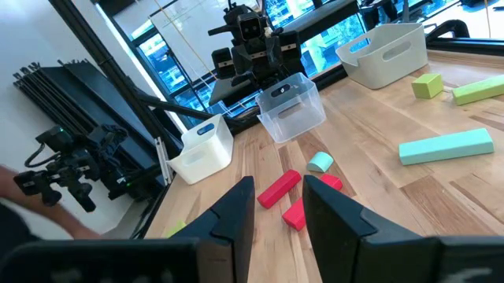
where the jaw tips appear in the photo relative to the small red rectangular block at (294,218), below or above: above
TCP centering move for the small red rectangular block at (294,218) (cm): right 3.7 and down 14.7
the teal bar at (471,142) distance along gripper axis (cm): 16.7
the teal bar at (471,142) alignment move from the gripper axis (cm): right 22.7 and down 4.3
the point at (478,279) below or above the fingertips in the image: below
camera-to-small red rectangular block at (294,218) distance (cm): 32.0
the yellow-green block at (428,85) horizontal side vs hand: right
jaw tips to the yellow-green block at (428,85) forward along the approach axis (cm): 31.9
